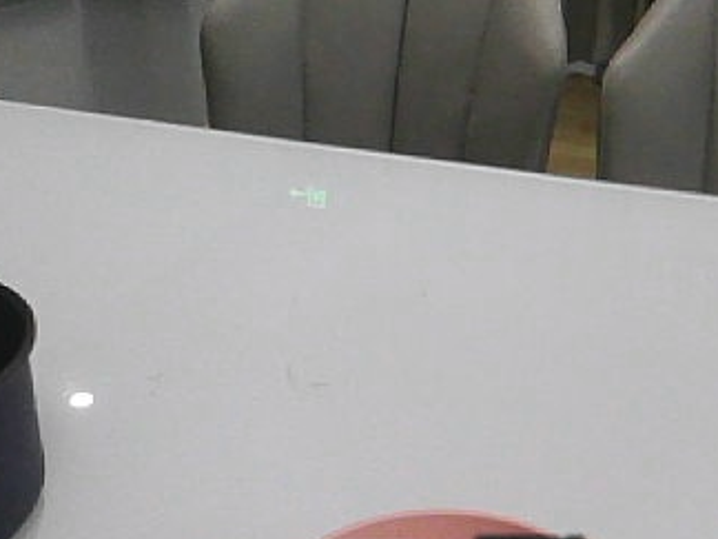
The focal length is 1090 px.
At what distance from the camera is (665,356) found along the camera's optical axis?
646 millimetres

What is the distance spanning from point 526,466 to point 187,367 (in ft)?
0.686

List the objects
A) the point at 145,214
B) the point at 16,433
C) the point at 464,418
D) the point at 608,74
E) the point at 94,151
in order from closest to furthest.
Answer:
the point at 16,433 < the point at 464,418 < the point at 145,214 < the point at 94,151 < the point at 608,74

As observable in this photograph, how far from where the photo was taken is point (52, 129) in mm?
1032

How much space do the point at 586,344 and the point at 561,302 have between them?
5.7cm

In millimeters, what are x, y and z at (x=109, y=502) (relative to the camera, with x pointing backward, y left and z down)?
(-517, 117, 109)

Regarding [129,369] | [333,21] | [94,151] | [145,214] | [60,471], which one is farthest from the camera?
[333,21]

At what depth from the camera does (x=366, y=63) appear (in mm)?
1463

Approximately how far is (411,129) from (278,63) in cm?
19.4

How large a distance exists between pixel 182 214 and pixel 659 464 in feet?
1.451

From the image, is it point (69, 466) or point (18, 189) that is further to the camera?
point (18, 189)

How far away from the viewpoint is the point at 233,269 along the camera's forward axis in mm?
756

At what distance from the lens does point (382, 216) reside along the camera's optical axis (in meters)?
0.846

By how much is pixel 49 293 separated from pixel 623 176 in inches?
29.16

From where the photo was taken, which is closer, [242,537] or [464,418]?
[242,537]

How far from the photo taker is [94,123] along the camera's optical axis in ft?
3.458

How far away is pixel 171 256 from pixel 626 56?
2.170 ft

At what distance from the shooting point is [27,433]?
1.608 ft

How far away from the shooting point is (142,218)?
83.9 centimetres

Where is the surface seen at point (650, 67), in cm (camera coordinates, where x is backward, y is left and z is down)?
(-122.4, -32.8, -22.6)

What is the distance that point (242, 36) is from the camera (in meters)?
1.421

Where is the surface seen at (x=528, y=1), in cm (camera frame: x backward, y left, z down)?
(-131.8, -20.4, -32.1)

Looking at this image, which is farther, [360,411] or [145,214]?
[145,214]
